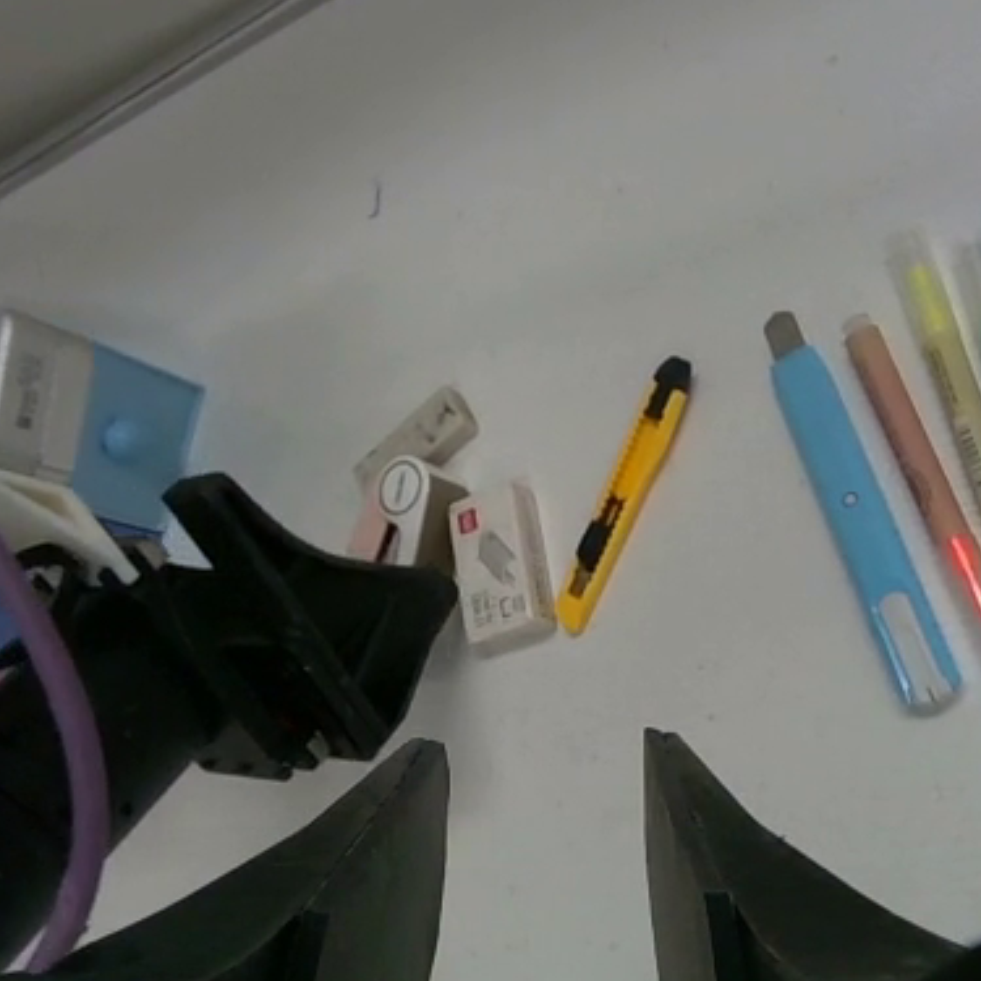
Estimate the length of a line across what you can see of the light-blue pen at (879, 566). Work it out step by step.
True size ≈ 14.3 cm
Endpoints: (773, 318), (941, 710)
Apparent size = √((941 − 773)² + (710 − 318)²) = 426 px
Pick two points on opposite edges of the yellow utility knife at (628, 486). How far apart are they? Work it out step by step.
True size ≈ 10.1 cm
Endpoints: (566, 626), (685, 361)
Apparent size = √((685 − 566)² + (626 − 361)²) = 290 px
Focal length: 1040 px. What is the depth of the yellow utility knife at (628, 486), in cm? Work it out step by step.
Depth = focal length × true size / apparent size = 1040 × 10.1 / 290 = 36.2 cm
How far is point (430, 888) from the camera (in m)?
0.127
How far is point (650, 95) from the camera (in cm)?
39.2
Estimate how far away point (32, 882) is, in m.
0.264
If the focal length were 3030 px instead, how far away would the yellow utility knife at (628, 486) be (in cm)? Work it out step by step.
Depth = focal length × true size / apparent size = 3030 × 10.1 / 290 = 105.5 cm
